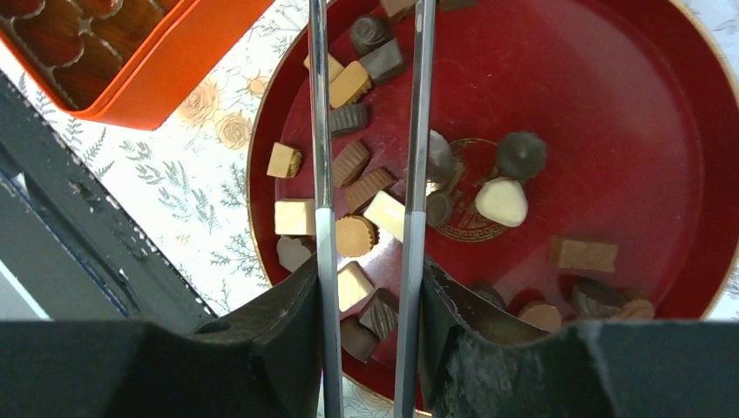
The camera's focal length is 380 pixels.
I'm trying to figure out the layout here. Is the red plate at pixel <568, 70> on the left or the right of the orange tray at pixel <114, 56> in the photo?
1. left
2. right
2.

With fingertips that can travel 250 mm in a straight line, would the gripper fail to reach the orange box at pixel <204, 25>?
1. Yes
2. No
2.

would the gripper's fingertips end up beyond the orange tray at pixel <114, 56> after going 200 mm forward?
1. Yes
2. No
1.

